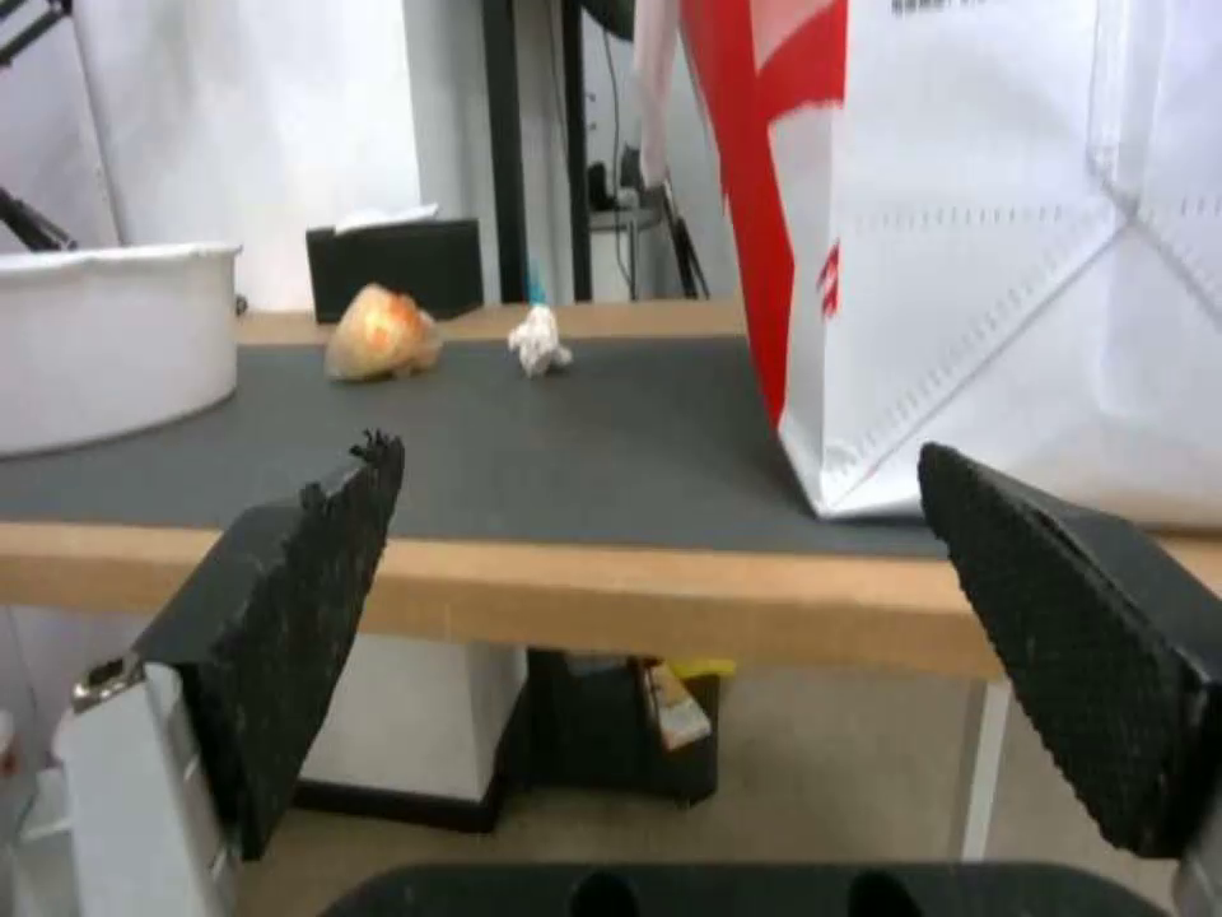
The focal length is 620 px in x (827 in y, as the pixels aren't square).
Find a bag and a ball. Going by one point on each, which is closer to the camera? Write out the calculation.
Bag: pixel (992, 242), depth ~ 23.7 cm
Ball: pixel (379, 335), depth ~ 52.7 cm
Depths: 23.7 < 52.7
Closer to the camera: bag
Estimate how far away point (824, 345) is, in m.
0.260
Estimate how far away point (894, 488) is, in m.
0.263
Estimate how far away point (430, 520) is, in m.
0.300
